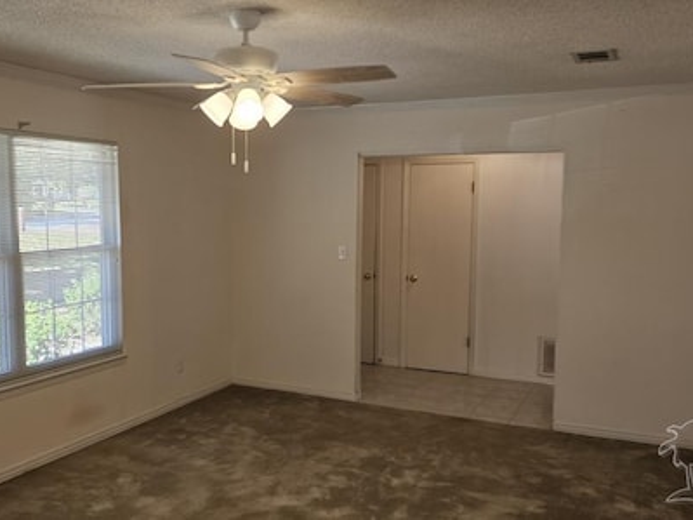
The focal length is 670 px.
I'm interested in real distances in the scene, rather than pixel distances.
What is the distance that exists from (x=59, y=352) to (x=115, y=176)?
3.95 feet

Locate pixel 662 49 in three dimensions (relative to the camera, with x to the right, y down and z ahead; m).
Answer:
(1.52, -1.02, 3.46)

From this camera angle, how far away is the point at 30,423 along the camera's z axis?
383cm

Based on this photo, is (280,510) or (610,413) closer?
(280,510)

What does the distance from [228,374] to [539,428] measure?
2557 millimetres

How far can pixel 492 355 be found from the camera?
20.8ft

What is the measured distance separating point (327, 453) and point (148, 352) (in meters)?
1.52

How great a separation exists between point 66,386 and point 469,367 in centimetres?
371

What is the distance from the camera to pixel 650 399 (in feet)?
15.4

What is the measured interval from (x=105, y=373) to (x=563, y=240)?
3237 mm

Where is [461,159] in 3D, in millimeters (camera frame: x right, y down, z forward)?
(1022, -911, 6265)

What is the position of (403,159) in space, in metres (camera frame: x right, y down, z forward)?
(0.52, -0.94, 6.43)

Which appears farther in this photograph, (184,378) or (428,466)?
(184,378)

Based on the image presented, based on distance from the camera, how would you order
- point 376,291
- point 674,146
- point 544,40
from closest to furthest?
point 544,40 < point 674,146 < point 376,291

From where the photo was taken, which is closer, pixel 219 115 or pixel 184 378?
pixel 219 115

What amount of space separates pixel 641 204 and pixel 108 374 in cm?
368

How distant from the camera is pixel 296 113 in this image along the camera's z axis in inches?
215

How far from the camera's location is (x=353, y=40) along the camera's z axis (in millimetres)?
3100

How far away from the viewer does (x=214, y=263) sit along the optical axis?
18.2 feet

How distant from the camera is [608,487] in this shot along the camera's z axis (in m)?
3.92

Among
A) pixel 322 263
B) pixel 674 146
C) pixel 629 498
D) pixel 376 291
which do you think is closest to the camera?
pixel 629 498

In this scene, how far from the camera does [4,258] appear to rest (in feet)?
11.9

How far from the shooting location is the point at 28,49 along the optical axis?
3212 mm
